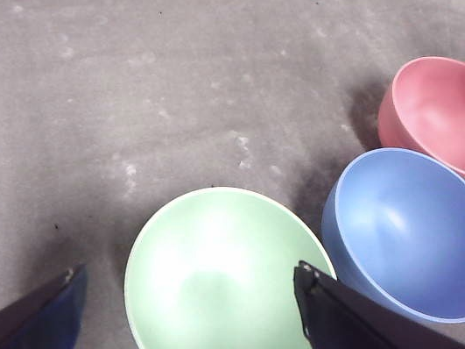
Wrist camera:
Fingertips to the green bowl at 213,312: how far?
About 38mm
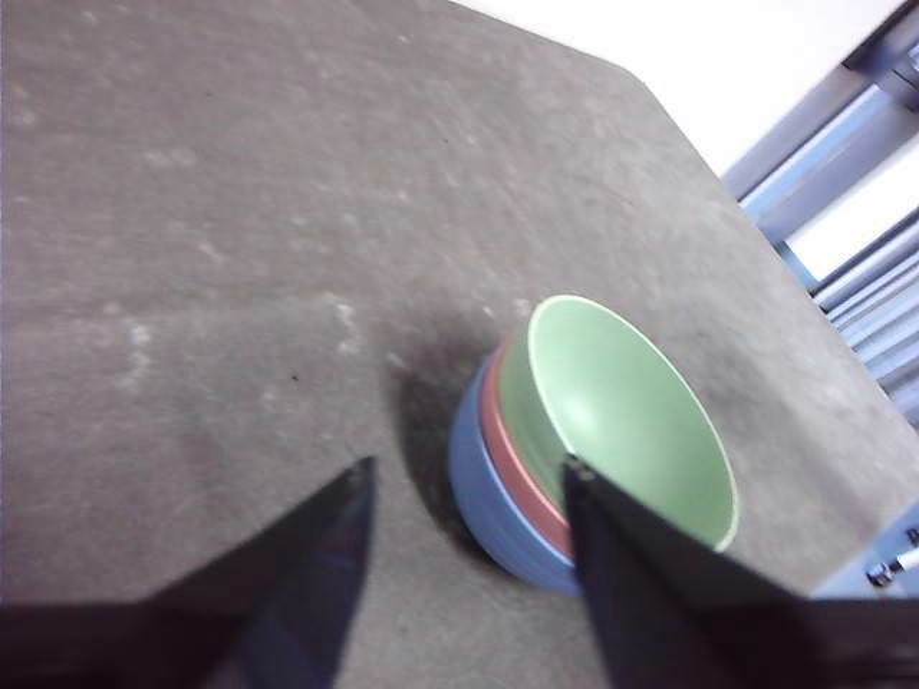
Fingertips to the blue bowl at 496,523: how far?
About 194mm
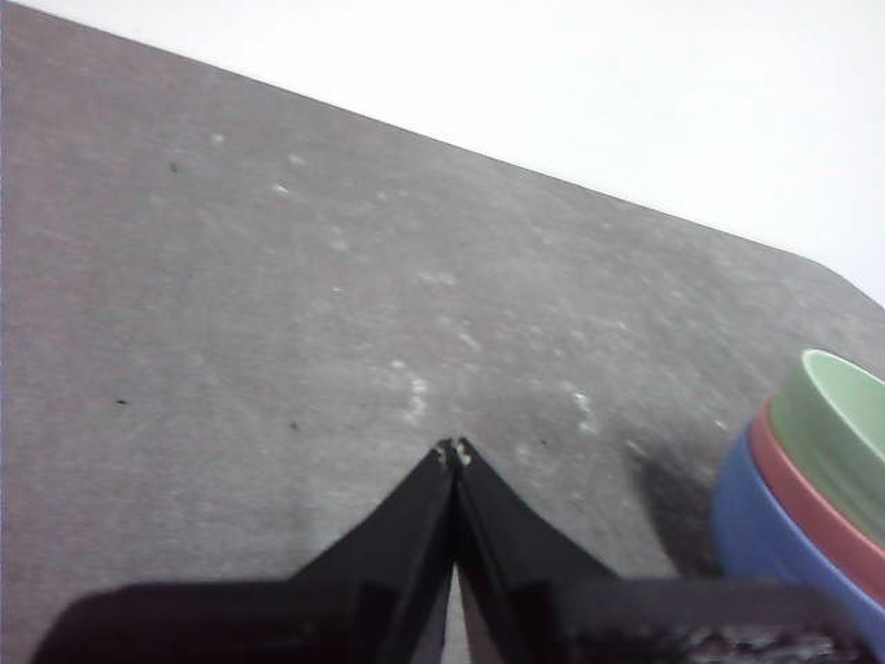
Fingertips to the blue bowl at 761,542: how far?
About 210mm
